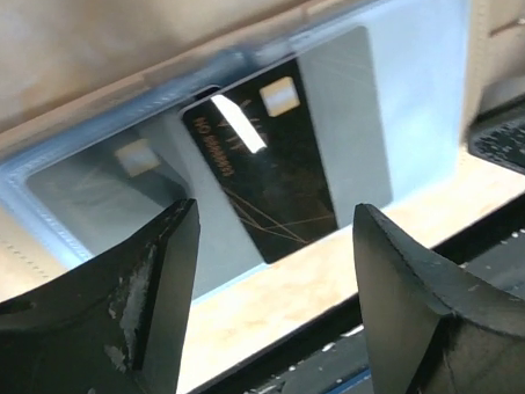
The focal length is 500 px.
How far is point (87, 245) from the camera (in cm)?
15.2
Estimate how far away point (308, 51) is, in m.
0.135
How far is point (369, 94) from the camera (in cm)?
15.5
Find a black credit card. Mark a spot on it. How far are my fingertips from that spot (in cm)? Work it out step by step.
Where the fingertips would meet: at (272, 217), depth: about 14.9 cm
Black credit card: at (248, 123), depth: about 14.4 cm
Ahead = object depth - fingertip depth = 14.4 - 14.9 = -0.5 cm
Right of the fingertips: about -0.7 cm
Down from the fingertips: about -2.7 cm
Straight-line distance = sqrt(ahead^2 + right^2 + down^2) = sqrt((-0.5)^2 + (-0.7)^2 + (-2.7)^2) = 2.8 cm
